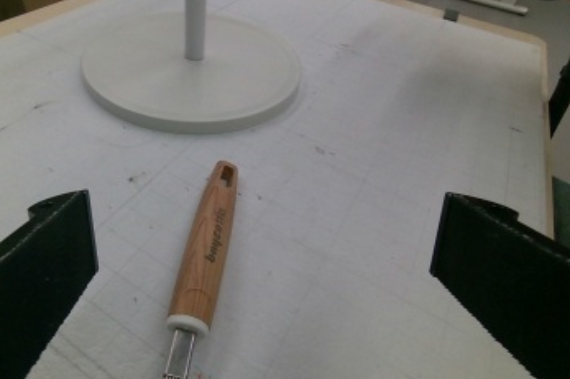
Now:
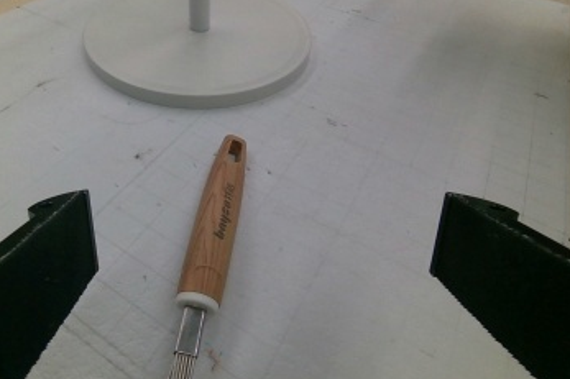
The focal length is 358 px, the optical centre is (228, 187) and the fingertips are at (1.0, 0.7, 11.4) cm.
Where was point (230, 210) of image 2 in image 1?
[221, 234]
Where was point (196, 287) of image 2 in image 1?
[187, 310]
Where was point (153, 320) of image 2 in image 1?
[143, 343]
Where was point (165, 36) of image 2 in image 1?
[160, 64]
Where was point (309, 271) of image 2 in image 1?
[297, 295]
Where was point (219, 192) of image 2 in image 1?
[211, 216]
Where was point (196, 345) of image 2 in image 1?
[186, 368]
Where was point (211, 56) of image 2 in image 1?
[205, 84]
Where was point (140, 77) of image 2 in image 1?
[136, 103]
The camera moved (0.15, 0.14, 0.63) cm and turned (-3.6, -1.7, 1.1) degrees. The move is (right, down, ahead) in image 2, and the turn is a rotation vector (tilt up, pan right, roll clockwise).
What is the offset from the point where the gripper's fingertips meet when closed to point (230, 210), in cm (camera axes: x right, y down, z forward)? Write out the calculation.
In image 1: (221, 234)
Lens distortion: small
Without the rotation = (221, 234) rotated by (3.6, 1.7, -1.1) degrees = (232, 211)
Shift in x = 232 - 230 = 2 px, too small to triangulate
Depth by eye: about 19.4 cm
Right of the camera = (x - centre x) * depth / focal length = (230 - 228) * 19.4 / 358 = 0.1 cm
Down from the camera = (y - centre y) * depth / focal length = (210 - 187) * 19.4 / 358 = 1.2 cm
From the fingertips = (right, down, depth) - fingertips = (0.1, 1.2, 19.4) - (1.0, 0.7, 11.4) = (-0.9, 0.5, 8.0) cm
Would closing now pinch that exact spot? no
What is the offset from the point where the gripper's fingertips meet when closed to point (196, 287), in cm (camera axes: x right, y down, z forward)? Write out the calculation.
In image 1: (187, 310)
Lens distortion: small
Without the rotation = (187, 310) rotated by (3.6, 1.7, -1.1) degrees = (201, 286)
Shift in x = 201 - 196 = 5 px, too small to triangulate
Depth by eye: about 16.0 cm
Right of the camera = (x - centre x) * depth / focal length = (196 - 228) * 16.0 / 358 = -1.4 cm
Down from the camera = (y - centre y) * depth / focal length = (287 - 187) * 16.0 / 358 = 4.5 cm
From the fingertips = (right, down, depth) - fingertips = (-1.4, 4.5, 16.0) - (1.0, 0.7, 11.4) = (-2.4, 3.8, 4.6) cm
Would closing now pinch that exact spot? no
